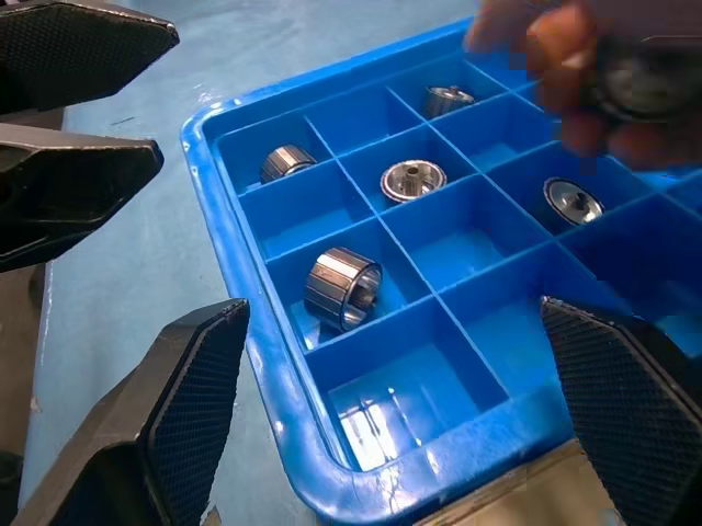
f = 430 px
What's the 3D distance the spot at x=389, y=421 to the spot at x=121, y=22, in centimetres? 16.0 cm.
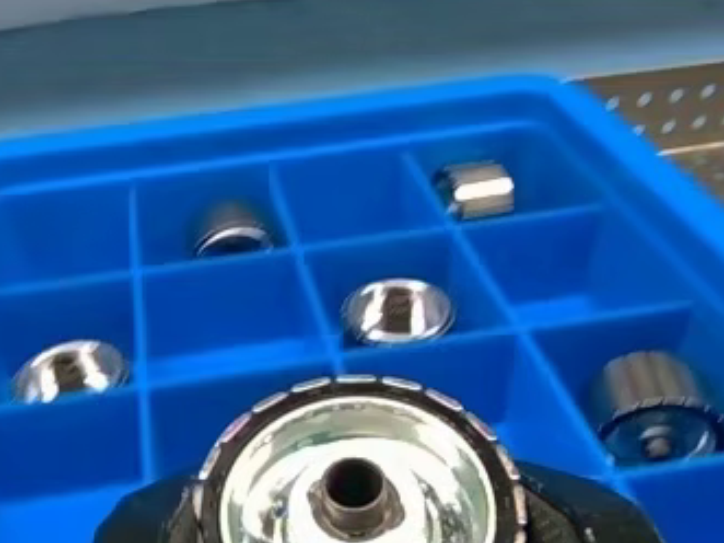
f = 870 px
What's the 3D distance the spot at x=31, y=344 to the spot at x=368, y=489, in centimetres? 21.0 cm.
